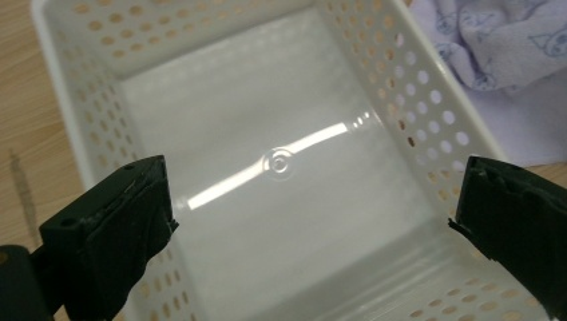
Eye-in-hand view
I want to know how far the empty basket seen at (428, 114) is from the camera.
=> ~193 millimeters.
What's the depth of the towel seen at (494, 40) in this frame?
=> ~252 millimeters.
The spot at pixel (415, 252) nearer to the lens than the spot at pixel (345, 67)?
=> Yes.
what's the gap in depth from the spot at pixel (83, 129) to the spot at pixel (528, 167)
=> ~84 millimeters.
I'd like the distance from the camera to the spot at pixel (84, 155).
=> ~150 millimeters.
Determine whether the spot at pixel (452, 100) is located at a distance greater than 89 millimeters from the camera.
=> Yes.
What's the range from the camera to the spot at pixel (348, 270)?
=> ~216 millimeters.
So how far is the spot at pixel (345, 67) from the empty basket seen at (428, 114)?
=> ~93 millimeters.
